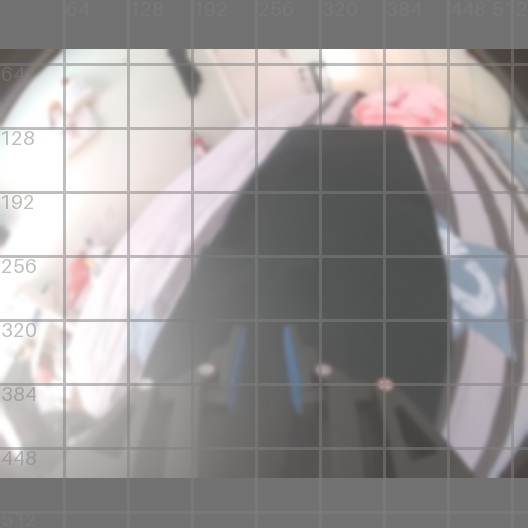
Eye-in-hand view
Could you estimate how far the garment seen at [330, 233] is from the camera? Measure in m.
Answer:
0.200 metres
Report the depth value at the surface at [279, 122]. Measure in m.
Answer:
0.518 metres
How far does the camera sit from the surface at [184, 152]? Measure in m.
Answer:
1.649 metres
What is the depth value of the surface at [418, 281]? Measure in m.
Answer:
0.143 metres
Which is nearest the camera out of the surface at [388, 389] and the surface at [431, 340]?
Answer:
the surface at [388, 389]
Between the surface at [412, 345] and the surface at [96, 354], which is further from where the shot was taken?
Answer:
the surface at [96, 354]
